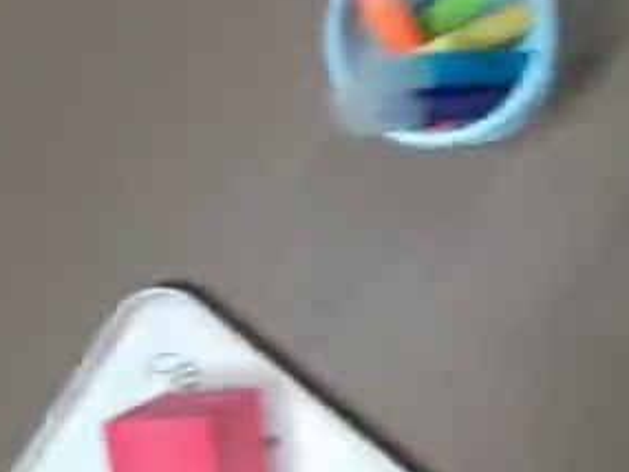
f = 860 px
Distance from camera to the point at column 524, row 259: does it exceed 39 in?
No.
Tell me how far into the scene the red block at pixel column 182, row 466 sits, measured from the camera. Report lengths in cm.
42.1
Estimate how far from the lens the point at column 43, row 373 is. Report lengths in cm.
51.6
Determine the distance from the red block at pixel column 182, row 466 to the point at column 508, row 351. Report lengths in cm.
17.2
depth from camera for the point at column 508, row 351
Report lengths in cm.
42.9
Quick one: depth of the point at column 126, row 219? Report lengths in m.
0.492
